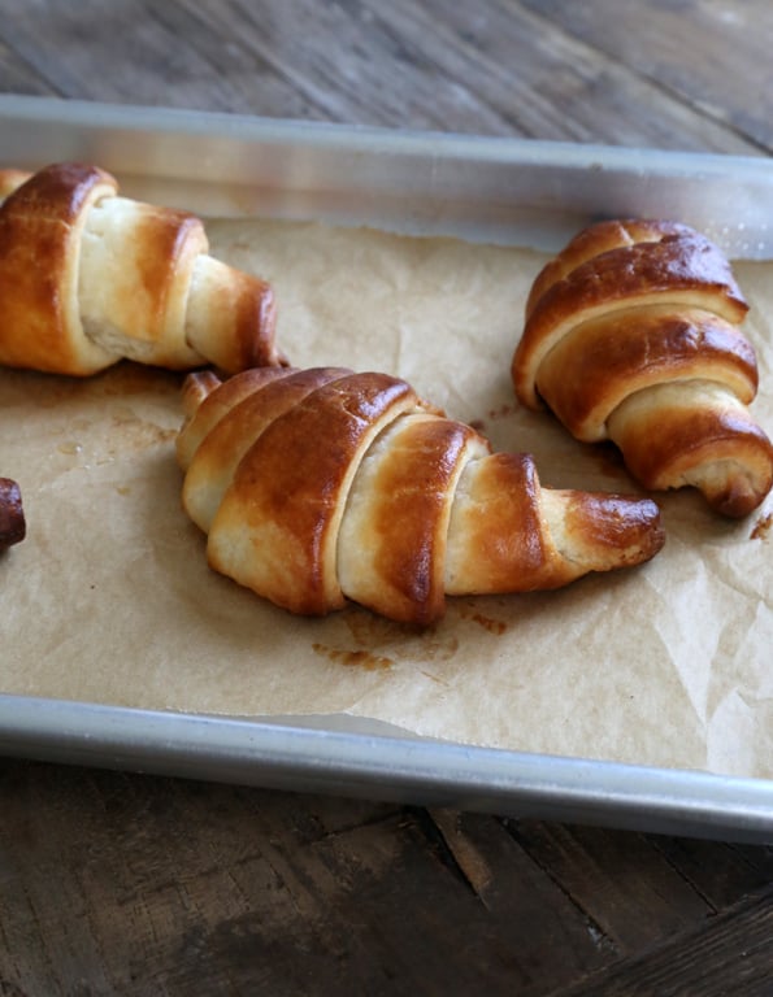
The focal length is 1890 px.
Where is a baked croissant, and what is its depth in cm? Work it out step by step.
Location: (380, 500)
Edges: (177, 453), (652, 554)
Apparent size = sqrt((652 - 177)**2 + (554 - 453)**2) = 486 px
Actual size ~ 13.0 cm
Distance = focal length * actual size / apparent size = 1890 * 13.0 / 486 = 50.6 cm
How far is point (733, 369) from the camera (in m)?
0.536
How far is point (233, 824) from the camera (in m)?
0.484
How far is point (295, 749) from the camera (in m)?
0.465
